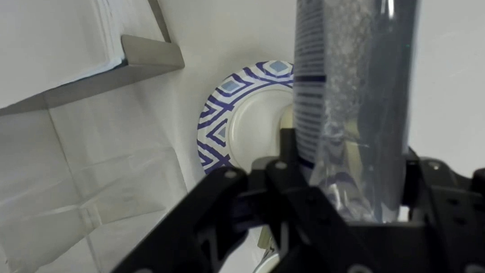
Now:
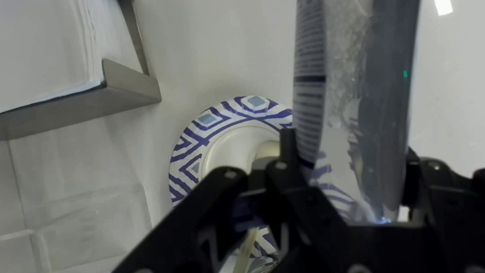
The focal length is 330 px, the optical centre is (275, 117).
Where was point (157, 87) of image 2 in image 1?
[180, 53]
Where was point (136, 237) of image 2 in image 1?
[172, 195]
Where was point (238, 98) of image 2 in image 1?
[260, 64]
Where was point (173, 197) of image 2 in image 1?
[203, 161]
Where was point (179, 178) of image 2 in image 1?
[207, 143]
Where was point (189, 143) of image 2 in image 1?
[214, 109]
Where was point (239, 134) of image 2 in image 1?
[263, 97]
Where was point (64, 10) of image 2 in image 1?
out of view
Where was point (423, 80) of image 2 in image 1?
[460, 34]
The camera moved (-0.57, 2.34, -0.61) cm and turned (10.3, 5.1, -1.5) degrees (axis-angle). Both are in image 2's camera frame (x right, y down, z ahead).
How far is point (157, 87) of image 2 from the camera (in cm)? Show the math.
Same point in image 1: (180, 53)
Lens distortion: small
Corrected for the turn = (180, 53) rotated by (-10.3, -5.1, 1.5) degrees = (150, 109)
Parallax in y = 109 - 87 = 22 px
Pixels from centre = 109 - 117 = -8 px
Depth = (focal length * move down - pixels from centre * move ahead) / parallax = (330 * 2.34 - (-8) * (-0.61)) / 22 = (772.2 - 4.88) / 22 = 767.32 / 22 = 34.9 cm
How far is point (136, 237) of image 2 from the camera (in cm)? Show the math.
Same point in image 1: (172, 195)
Lens distortion: small
Corrected for the turn = (172, 195) rotated by (-10.3, -5.1, 1.5) degrees = (128, 262)
Parallax in y = 262 - 237 = 25 px
Pixels from centre = 262 - 117 = 145 px
Depth = (focal length * move down - pixels from centre * move ahead) / parallax = (330 * 2.34 - 145 * (-0.61)) / 25 = (772.2 - (-88.45)) / 25 = 860.65 / 25 = 34.4 cm
